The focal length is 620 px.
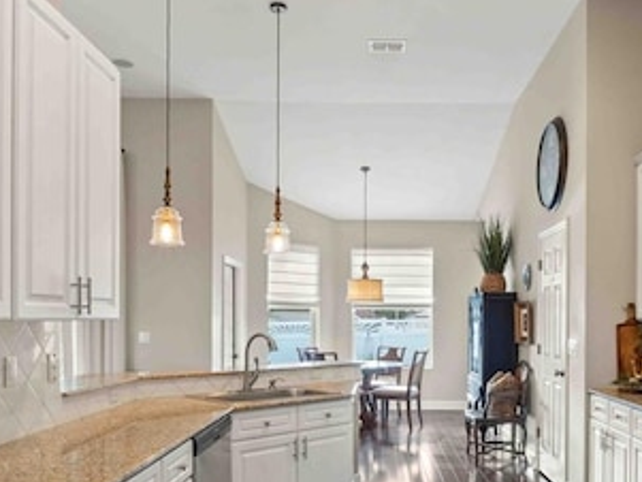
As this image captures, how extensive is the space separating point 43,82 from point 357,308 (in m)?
7.81

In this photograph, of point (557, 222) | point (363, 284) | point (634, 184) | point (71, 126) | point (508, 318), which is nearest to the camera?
point (71, 126)

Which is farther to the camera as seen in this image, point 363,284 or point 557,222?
point 363,284

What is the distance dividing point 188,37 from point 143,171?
162 cm

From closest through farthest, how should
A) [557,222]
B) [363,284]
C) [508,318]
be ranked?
[557,222] → [508,318] → [363,284]

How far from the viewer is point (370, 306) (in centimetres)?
978

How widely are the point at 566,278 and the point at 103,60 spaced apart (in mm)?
3541

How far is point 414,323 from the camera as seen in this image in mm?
9771

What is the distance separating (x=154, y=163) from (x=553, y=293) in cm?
403

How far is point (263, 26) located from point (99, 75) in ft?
8.51

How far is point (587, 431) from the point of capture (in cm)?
413

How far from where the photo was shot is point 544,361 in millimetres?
5417

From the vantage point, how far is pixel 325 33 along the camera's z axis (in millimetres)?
5191

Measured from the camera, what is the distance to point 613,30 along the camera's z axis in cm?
442

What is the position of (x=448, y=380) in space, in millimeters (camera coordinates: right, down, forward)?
(2026, 2205, 9465)

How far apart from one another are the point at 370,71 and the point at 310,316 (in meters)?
4.53

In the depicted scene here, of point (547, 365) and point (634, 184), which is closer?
point (634, 184)

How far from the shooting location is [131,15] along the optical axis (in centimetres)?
503

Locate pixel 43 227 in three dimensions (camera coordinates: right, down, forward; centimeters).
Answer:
(-91, -3, 221)

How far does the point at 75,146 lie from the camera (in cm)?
247

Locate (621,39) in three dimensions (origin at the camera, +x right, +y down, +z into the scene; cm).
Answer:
(214, -142, 441)

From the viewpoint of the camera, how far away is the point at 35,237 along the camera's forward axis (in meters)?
2.16
